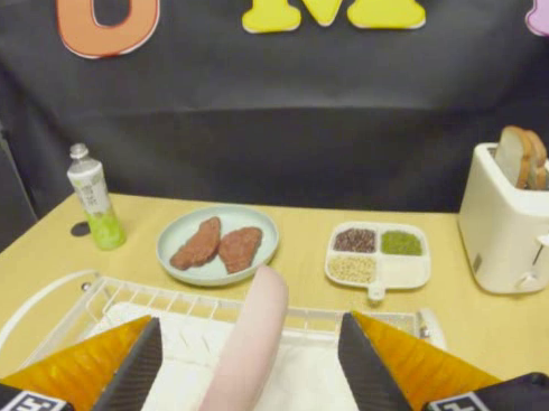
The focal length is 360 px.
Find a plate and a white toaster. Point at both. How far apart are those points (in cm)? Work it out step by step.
Plate: at (238, 217), depth ≈ 66.8 cm
White toaster: at (517, 221), depth ≈ 36.3 cm
Gap across the image ≈ 36.1 cm
Depth gap = 66.8 − 36.3 = 30.5 cm
Straight-line distance = √(gap across the image² + depth gap²) = √(36.1² + 30.5²) = 47.3 cm
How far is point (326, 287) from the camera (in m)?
0.48
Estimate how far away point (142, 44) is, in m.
0.69
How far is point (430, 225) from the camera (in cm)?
60.4
